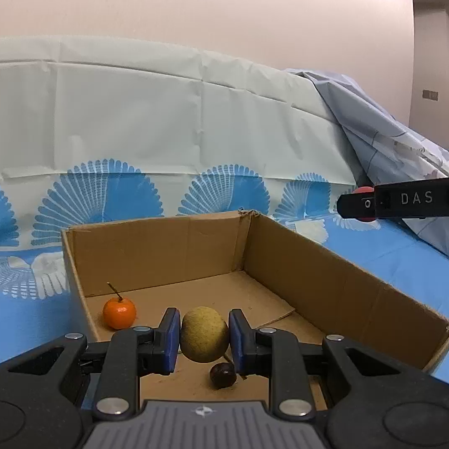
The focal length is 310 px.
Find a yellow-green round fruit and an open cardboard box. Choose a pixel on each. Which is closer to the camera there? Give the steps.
Yellow-green round fruit: at (204, 333), depth ≈ 12.9 cm
Open cardboard box: at (340, 283), depth ≈ 34.9 cm
Depths: 12.9 < 34.9
Closer to the camera: yellow-green round fruit
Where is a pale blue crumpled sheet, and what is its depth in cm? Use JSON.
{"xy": [381, 129], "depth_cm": 85.5}
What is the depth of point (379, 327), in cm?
30.1
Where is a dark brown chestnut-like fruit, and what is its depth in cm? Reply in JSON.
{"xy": [223, 375], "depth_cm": 27.9}
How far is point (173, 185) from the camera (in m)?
0.657
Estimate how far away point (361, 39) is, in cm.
111.7
